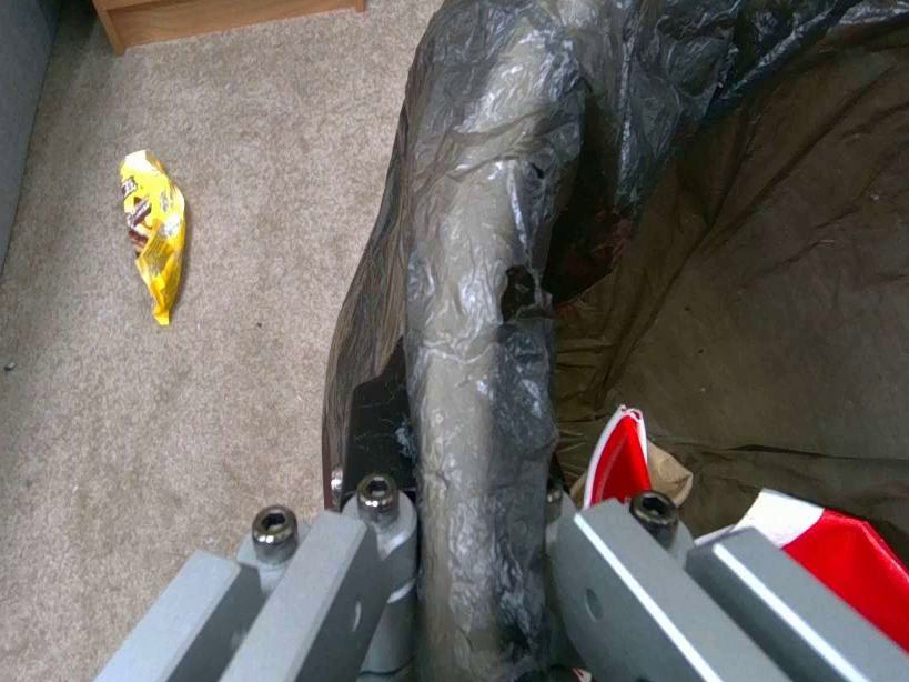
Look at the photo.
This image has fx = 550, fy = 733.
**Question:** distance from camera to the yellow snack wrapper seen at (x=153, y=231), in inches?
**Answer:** roughly 25.1 inches

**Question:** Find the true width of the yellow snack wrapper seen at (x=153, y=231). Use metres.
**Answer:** roughly 0.068 metres

